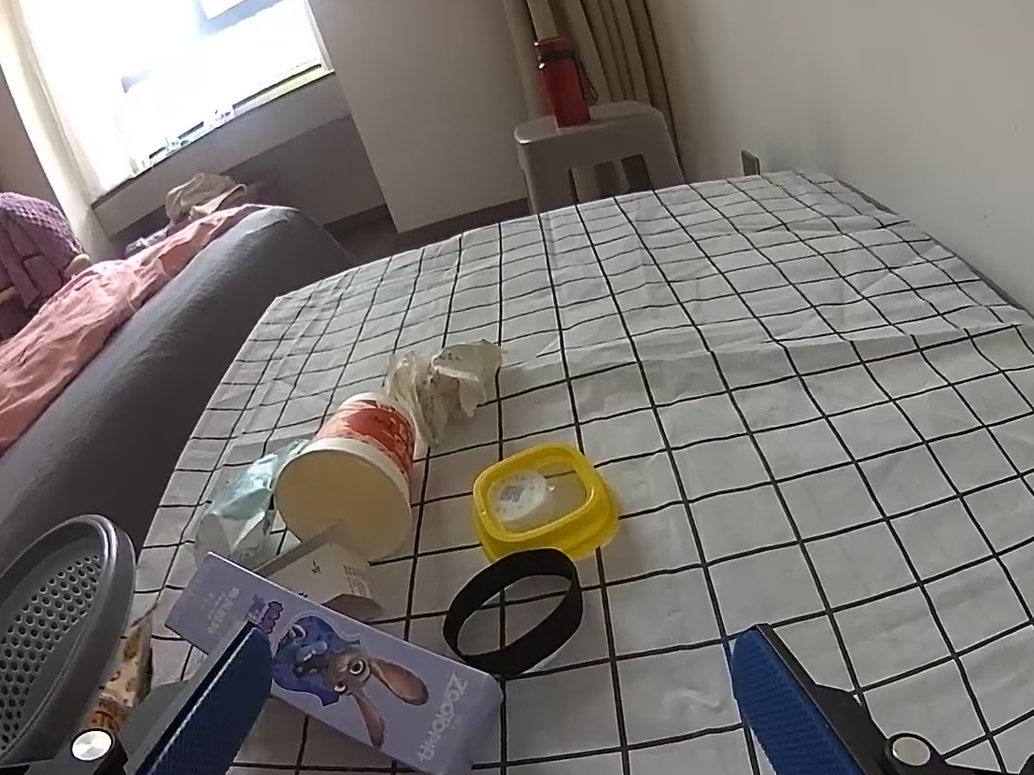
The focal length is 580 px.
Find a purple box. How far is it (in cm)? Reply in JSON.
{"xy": [401, 698], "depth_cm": 19.3}
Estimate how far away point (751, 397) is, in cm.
31.0
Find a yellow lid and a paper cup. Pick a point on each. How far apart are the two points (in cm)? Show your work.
Yellow lid: pixel (541, 496), depth ~ 28.6 cm
Paper cup: pixel (349, 479), depth ~ 27.5 cm
Difference in the image plane ~ 9.4 cm
Depth difference = 28.6 - 27.5 = 1.1 cm
Distance = sqrt(difference in the image plane**2 + depth difference**2) = sqrt(9.4**2 + 1.1**2) = 9.5 cm
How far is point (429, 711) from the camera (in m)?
0.189
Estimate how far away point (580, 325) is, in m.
0.414
